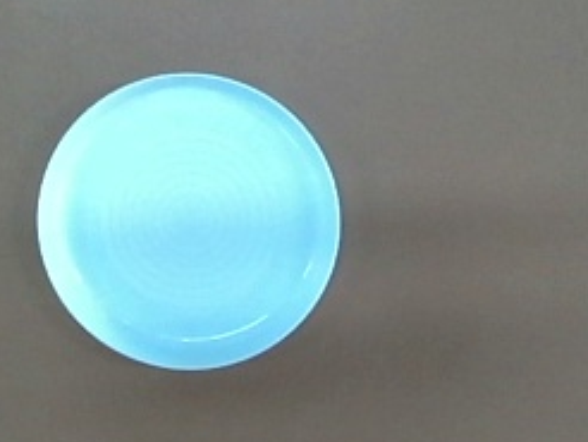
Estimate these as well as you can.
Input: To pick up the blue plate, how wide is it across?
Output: About 0.186 meters
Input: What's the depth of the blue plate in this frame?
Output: About 0.581 meters
